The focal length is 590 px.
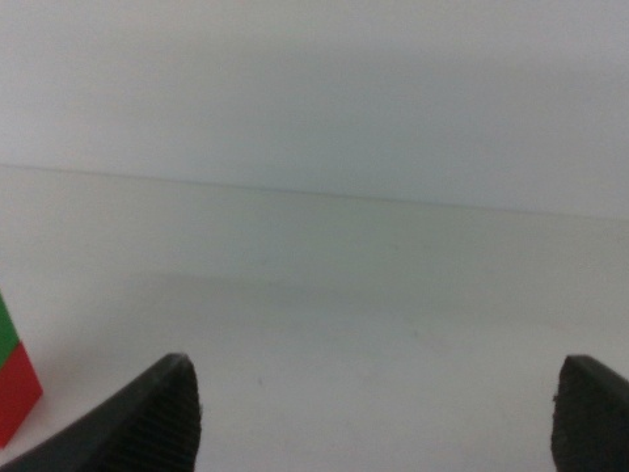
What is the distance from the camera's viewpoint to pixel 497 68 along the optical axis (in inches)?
22.46

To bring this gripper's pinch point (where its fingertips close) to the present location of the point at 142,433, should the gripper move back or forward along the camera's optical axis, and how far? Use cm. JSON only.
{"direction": "back", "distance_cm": 2.8}

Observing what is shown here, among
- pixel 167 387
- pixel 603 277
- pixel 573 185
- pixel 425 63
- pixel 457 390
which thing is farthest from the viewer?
pixel 573 185

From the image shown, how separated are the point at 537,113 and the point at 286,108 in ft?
0.851

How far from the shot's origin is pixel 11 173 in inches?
28.73

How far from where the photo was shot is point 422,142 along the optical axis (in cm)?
62.7

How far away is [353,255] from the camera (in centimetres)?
58.0

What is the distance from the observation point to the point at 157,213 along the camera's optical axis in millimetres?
651

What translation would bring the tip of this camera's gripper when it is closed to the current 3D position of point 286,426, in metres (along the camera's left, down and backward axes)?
(0.032, 0.097, -0.286)

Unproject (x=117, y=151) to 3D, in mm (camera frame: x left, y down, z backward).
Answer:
(233, -100, -715)

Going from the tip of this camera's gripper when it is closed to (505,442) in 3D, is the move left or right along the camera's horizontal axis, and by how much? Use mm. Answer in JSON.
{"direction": "right", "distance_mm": 115}

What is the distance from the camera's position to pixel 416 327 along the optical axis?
0.490 meters

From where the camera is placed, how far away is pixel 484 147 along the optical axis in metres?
0.617

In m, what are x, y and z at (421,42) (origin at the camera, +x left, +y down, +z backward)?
(-0.103, -0.187, -0.572)

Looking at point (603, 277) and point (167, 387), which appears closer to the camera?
point (167, 387)

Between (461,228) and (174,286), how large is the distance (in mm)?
297

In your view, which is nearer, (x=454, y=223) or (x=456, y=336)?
(x=456, y=336)

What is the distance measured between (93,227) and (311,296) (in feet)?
0.836

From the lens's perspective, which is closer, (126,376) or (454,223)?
(126,376)

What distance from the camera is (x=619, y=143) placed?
58.6cm

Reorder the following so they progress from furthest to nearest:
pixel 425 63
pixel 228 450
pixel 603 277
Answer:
1. pixel 425 63
2. pixel 603 277
3. pixel 228 450

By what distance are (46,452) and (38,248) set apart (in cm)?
56.3

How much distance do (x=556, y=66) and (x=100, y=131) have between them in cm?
50.3

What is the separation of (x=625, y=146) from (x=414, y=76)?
0.734ft

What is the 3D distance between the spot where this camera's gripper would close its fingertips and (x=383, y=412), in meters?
0.311

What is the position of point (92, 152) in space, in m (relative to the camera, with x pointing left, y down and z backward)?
(0.265, -0.099, -0.723)

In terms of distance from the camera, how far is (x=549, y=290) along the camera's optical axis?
529 millimetres
